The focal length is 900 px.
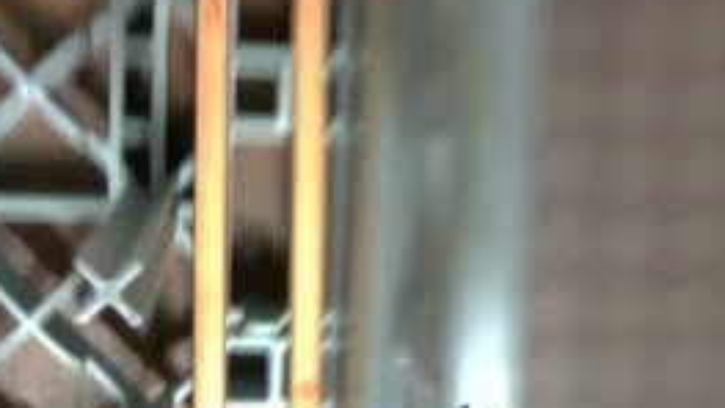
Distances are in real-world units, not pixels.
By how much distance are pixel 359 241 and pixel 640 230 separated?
82 millimetres

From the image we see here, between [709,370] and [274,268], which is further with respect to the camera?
[709,370]

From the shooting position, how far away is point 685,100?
234mm

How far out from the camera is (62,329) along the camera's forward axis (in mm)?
211

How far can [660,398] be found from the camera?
0.247 metres

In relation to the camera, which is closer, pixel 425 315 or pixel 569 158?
pixel 425 315

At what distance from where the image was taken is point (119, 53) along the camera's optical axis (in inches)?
7.89

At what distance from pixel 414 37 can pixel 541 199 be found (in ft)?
0.267

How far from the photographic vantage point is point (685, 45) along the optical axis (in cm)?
23.1

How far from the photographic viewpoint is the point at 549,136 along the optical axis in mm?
230

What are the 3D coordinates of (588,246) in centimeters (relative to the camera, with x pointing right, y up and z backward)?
(5.6, -1.1, -23.7)

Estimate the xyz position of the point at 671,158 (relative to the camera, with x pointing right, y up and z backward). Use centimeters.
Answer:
(7.7, 1.2, -23.6)

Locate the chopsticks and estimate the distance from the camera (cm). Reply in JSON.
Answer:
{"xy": [310, 73], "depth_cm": 20.6}

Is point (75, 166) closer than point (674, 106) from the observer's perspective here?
Yes

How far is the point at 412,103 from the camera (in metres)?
0.165

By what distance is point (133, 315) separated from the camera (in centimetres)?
21.6

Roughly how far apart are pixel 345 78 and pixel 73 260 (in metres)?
0.078
